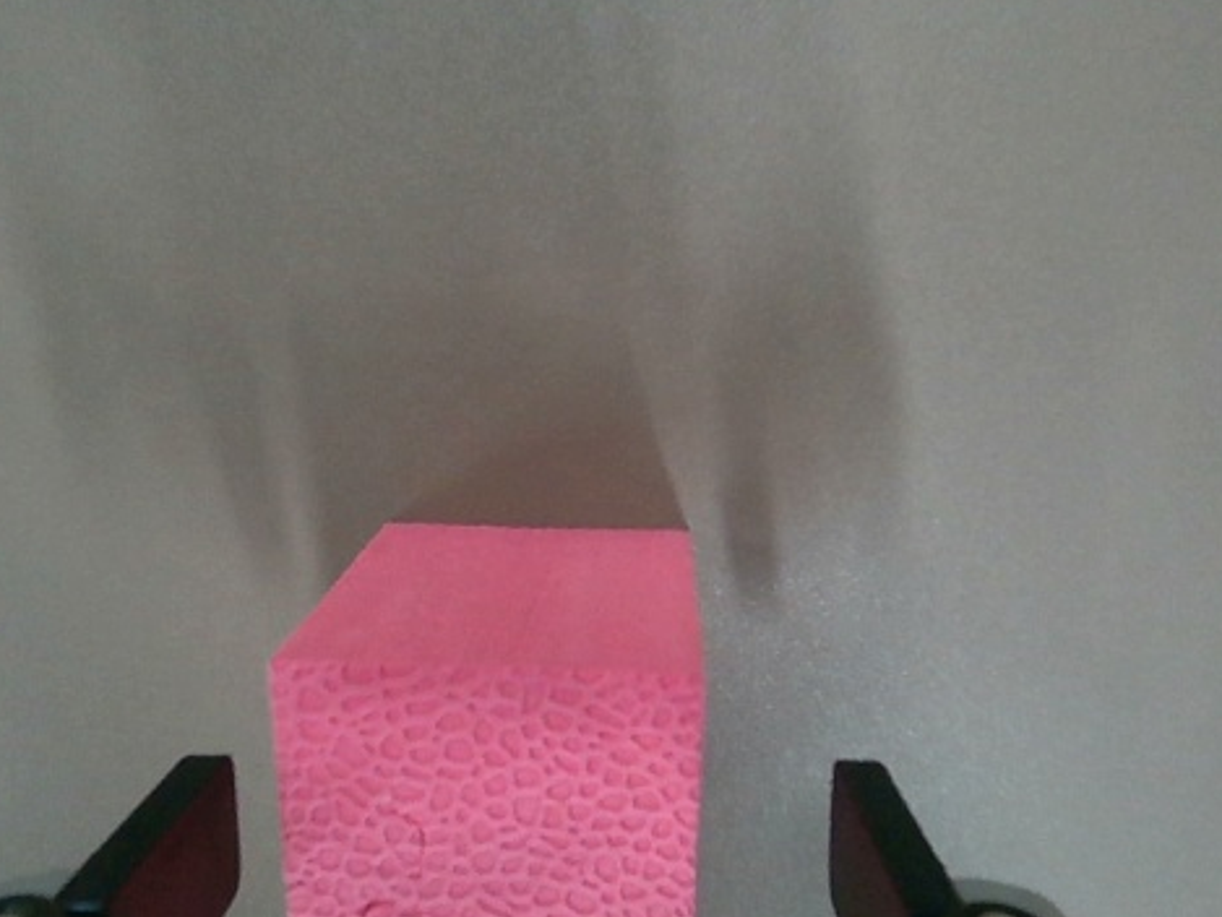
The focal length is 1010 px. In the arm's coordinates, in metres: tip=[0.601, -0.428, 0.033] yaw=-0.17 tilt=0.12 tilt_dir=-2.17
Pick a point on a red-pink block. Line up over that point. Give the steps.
Red-pink block: pixel (491, 829)
Spot straight below the gripper: (533, 817)
Gap right in the image ≈ -0.003 m
Gap up in the image ≈ 0.012 m
Image right, in the arm's axes = (cos(yaw), sin(yaw)) = (cos(-0.17), sin(-0.17)) = (0.986, -0.169)
Image up, in the arm's axes = (-sin(yaw), cos(yaw)) = (0.169, 0.986)
Move = gap right × image right + gap up × image up = -0.003 × (0.986, -0.169) + 0.012 × (0.169, 0.986) = (-0.001, 0.012) m
Goal = tip + move = (0.601, -0.428) + (-0.001, 0.012) = (0.600, -0.416) m
Length of the move = √((-0.001)² + 0.012²) = 0.012 m
Lined up already (within 0.02 m)? 0.012 < 0.02, so yes
